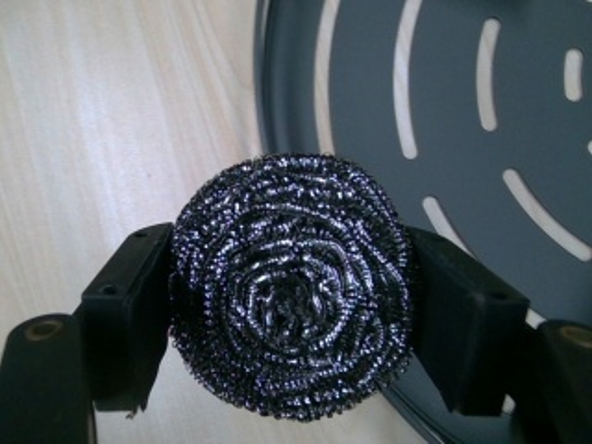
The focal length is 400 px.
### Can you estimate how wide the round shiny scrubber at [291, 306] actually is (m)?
0.043 m

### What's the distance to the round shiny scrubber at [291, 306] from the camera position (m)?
0.068 m

